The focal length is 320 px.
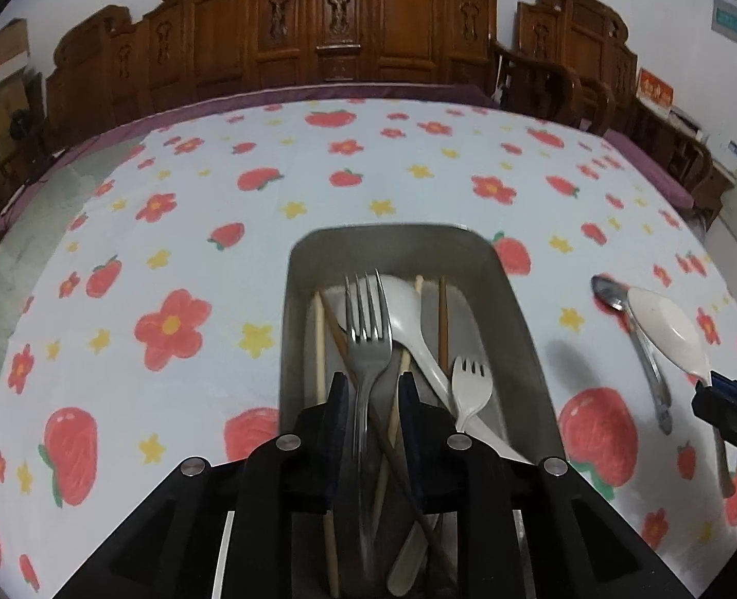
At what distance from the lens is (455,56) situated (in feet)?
2.92

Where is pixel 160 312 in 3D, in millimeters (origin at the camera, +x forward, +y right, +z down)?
(210, -163, 10)

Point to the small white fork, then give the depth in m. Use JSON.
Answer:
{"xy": [473, 381], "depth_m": 0.167}

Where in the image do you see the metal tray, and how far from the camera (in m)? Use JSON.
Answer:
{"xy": [522, 345], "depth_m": 0.151}

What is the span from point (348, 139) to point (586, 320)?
0.35 meters

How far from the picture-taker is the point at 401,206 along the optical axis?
29.0 centimetres

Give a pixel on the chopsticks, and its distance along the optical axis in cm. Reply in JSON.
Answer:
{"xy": [442, 319], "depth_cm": 20.8}

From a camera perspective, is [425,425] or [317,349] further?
[317,349]

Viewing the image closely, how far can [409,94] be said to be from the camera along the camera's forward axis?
857 mm

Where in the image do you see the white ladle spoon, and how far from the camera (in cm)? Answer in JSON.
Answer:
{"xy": [411, 314], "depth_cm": 18.6}

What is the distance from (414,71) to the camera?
0.94 m

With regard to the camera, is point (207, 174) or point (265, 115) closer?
point (207, 174)

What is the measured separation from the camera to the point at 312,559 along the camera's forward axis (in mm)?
116

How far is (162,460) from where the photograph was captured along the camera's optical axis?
5.69 inches

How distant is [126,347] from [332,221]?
205mm

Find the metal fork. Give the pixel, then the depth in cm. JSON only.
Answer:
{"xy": [373, 330], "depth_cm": 17.8}

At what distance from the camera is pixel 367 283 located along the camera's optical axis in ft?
0.61

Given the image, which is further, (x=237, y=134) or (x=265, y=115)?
(x=265, y=115)

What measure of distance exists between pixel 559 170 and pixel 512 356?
0.37 metres

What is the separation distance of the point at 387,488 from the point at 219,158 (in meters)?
0.41

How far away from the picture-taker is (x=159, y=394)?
0.17 meters

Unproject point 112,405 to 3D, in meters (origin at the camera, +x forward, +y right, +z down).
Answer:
(0.161, -0.182, 0.074)
